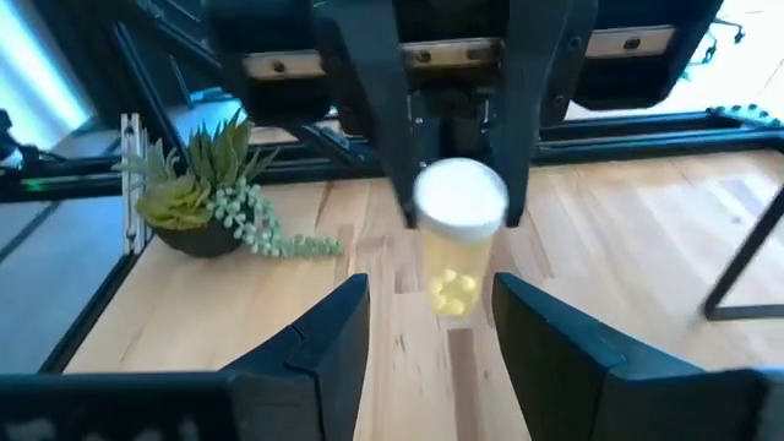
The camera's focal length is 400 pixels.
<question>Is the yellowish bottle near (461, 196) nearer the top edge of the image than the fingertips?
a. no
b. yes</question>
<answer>b. yes</answer>
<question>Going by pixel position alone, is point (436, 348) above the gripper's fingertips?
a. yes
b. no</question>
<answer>b. no</answer>
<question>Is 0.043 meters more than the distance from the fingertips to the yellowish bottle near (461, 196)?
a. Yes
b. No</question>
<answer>a. Yes</answer>
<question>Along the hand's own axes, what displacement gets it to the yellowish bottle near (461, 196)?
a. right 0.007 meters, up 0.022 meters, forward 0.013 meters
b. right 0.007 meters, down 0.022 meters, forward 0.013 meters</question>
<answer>a. right 0.007 meters, up 0.022 meters, forward 0.013 meters</answer>
